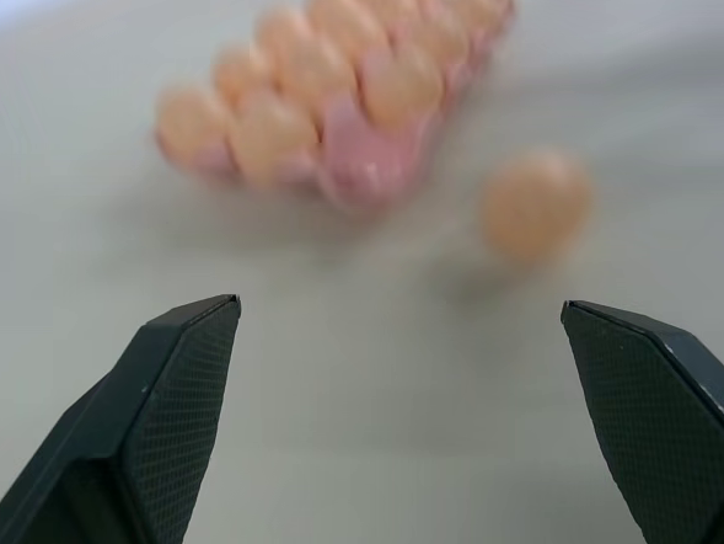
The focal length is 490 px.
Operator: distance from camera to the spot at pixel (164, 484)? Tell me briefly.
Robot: Depth: 65 mm.
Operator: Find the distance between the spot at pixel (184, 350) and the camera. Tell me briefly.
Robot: Around 73 mm.
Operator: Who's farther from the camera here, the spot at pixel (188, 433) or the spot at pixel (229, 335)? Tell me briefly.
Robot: The spot at pixel (229, 335) is the farther one.
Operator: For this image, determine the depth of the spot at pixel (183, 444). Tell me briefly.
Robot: Close to 71 mm.
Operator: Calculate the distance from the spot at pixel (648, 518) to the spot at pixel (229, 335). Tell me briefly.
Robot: It's about 78 mm.
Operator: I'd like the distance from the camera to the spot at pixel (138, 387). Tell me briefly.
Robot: Around 63 mm.
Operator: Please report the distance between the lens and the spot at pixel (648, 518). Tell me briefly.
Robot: Its depth is about 71 mm.
